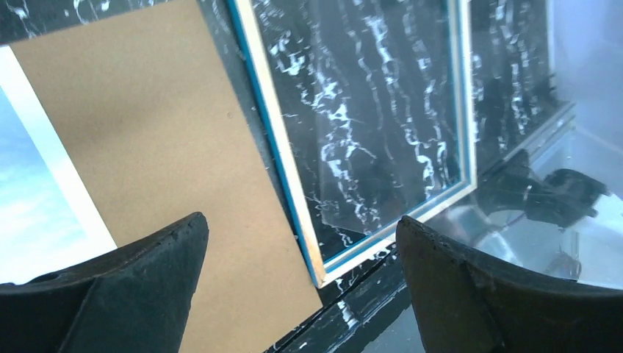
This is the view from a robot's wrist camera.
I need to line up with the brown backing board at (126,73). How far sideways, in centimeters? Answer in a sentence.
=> To line the gripper up with the brown backing board at (126,73), it needs to move 15.4 cm to the left.
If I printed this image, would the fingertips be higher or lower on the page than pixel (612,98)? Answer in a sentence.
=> In the image, the fingertips appear lower than pixel (612,98).
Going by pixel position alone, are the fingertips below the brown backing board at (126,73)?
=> Yes.
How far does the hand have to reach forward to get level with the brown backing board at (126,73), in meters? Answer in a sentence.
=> In the pointing direction, the distance still to close between the jaws and the brown backing board at (126,73) is 0.164 m.
